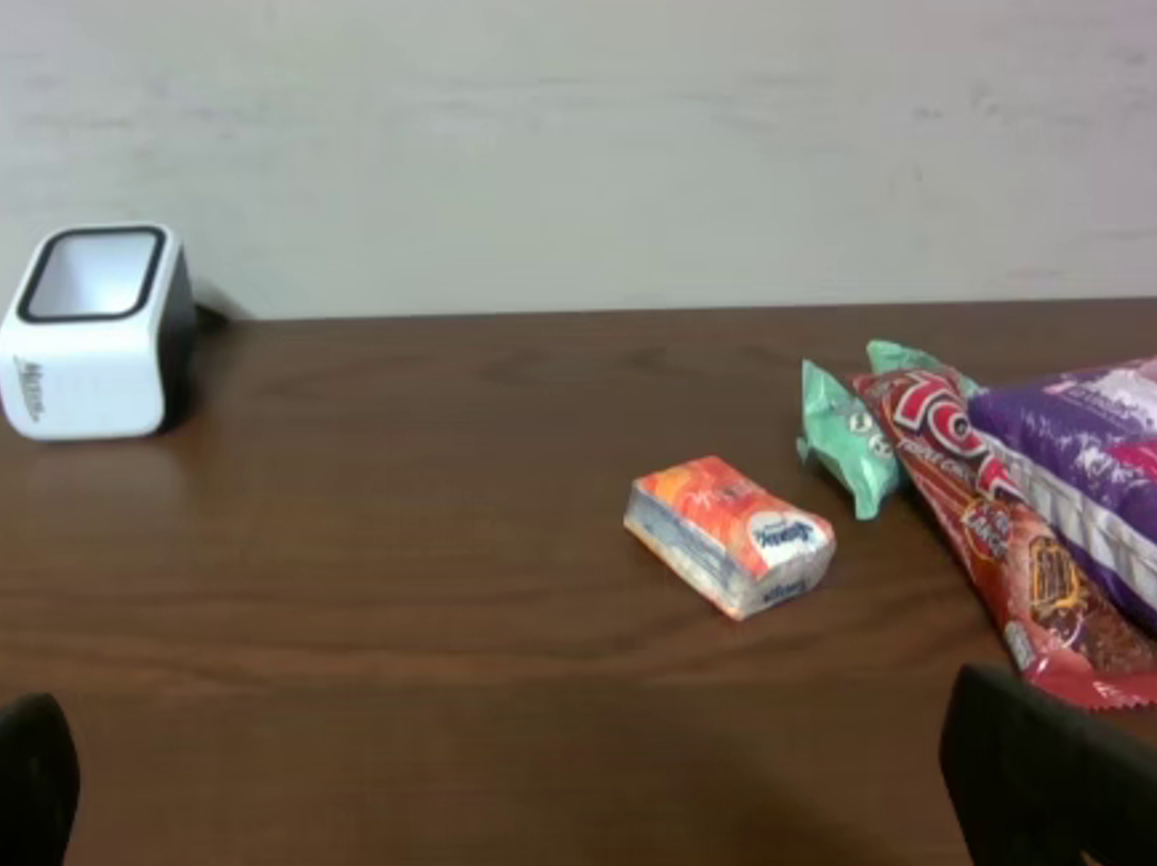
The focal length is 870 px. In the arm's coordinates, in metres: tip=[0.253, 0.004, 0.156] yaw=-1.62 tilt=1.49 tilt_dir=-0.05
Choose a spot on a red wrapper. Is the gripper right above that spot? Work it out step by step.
Red wrapper: at (1086, 659)
Spot straight below the gripper: below the image
Error right in the image ~ 0.209 m
Error up in the image ~ 0.166 m
Image right, in the arm's axes = (cos(yaw), sin(yaw)) = (cos(-1.62), sin(-1.62)) = (-0.049, -0.999)
Image up, in the arm's axes = (-sin(yaw), cos(yaw)) = (0.999, -0.049)
Move = error right * image right + error up * image up = 0.209 * (-0.049, -0.999) + 0.166 * (0.999, -0.049) = (0.156, -0.217) m
Target = tip + move = (0.253, 0.004) + (0.156, -0.217) = (0.409, -0.213) m
Distance to move = sqrt(0.156**2 + (-0.217)**2) = 0.267 m
Lined up (within 0.02 m)? 0.267 >= 0.02, so no
